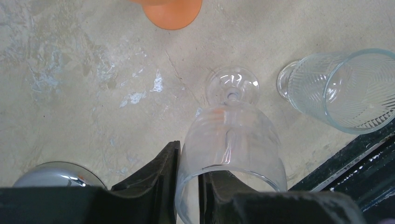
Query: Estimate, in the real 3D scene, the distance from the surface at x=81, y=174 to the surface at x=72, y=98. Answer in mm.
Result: About 110mm.
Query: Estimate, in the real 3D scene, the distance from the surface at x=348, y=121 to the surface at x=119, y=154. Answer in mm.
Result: About 278mm.
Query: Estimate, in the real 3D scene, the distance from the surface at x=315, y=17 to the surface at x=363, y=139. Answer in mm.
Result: About 185mm.
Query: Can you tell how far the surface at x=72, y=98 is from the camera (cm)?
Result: About 27.1cm.
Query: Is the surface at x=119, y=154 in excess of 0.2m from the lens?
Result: Yes.
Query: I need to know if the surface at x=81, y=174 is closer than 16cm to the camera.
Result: No.
